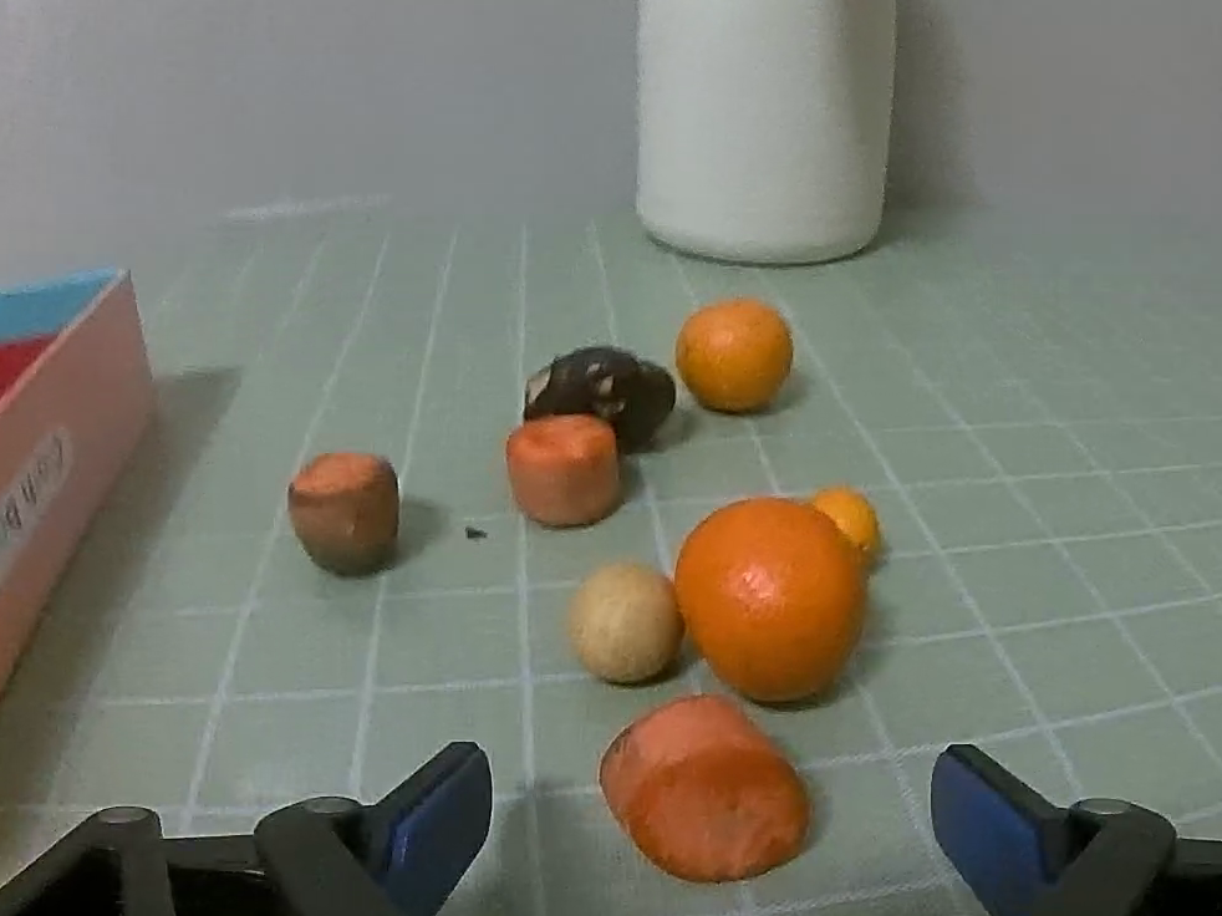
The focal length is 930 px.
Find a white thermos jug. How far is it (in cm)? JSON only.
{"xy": [764, 16], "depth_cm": 35.7}
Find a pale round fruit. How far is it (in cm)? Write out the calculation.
Location: (626, 629)
Opposite edges: (625, 563), (625, 683)
Span in the image = 683 - 563 = 120 px
Real span ~ 2.5 cm
Distance from the camera = focal length * real span / span in the image = 930 * 2.5 / 120 = 19.4 cm
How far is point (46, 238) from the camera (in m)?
0.463
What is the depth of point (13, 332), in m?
0.270
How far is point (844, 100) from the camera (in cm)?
38.8
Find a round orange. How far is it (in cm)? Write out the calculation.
Location: (772, 583)
Opposite edges: (712, 514), (835, 679)
Span in the image = sqrt((835 - 712)**2 + (679 - 514)**2) = 206 px
Real span ~ 4.1 cm
Distance from the camera = focal length * real span / span in the image = 930 * 4.1 / 206 = 18.5 cm
